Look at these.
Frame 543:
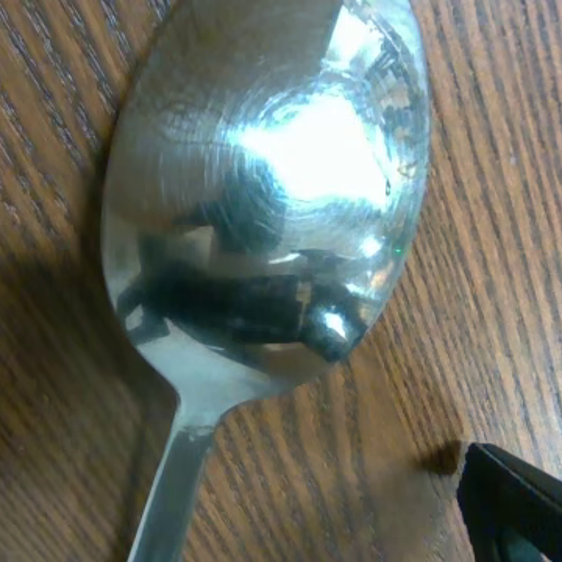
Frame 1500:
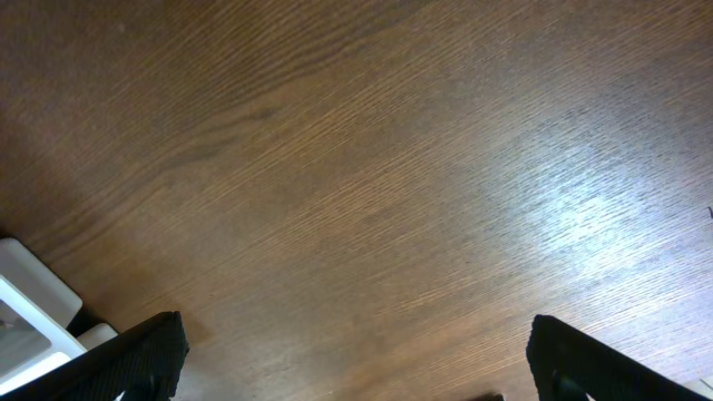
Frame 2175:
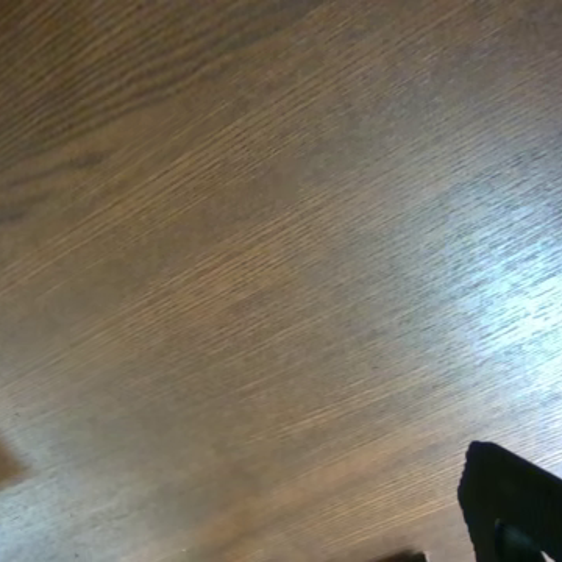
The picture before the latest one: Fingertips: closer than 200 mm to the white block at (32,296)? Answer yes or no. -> No.
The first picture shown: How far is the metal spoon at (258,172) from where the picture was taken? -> ~71 mm.
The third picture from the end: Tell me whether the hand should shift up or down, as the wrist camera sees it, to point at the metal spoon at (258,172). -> Up.
